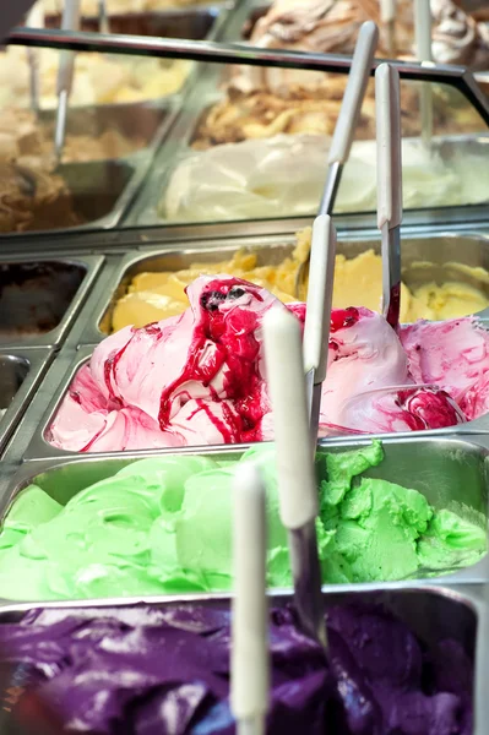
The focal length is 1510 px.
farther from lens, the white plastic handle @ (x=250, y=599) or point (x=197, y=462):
point (x=197, y=462)
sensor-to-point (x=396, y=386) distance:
40.5 inches
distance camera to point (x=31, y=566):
36.3 inches
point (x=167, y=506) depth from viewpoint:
37.3 inches
